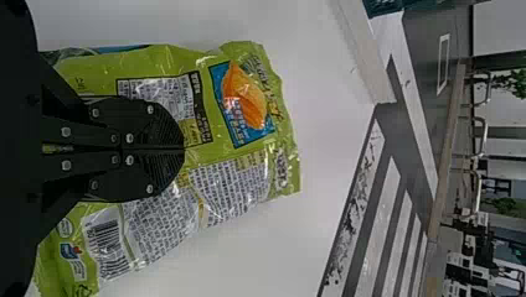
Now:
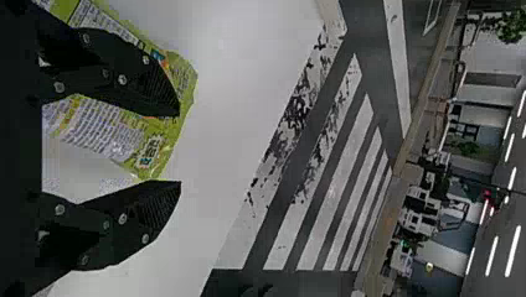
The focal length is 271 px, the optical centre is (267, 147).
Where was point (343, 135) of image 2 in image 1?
[372, 202]
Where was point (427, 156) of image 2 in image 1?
[462, 217]
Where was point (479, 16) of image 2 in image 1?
[487, 75]
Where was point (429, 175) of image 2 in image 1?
[469, 238]
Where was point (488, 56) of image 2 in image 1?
[504, 110]
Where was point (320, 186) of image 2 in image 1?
[354, 261]
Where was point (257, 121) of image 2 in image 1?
[318, 228]
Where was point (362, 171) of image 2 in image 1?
[396, 239]
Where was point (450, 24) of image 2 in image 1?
[461, 83]
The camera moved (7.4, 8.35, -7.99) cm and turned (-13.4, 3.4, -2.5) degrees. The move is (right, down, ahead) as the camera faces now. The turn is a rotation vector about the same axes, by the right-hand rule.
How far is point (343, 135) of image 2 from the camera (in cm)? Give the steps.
Same point in image 1: (372, 202)
Lens distortion: small
With the camera's turn undone = (372, 202) rotated by (13.4, -3.4, 2.5) degrees = (351, 141)
Parallax in x = 351 - 343 = 8 px, too small to triangulate
Depth: about 303.5 cm
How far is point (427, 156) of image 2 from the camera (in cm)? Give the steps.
Same point in image 1: (462, 217)
Lens distortion: small
With the camera's turn undone = (462, 217) rotated by (13.4, -3.4, 2.5) degrees = (431, 158)
Parallax in x = 431 - 427 = 4 px, too small to triangulate
Depth: about 664.4 cm
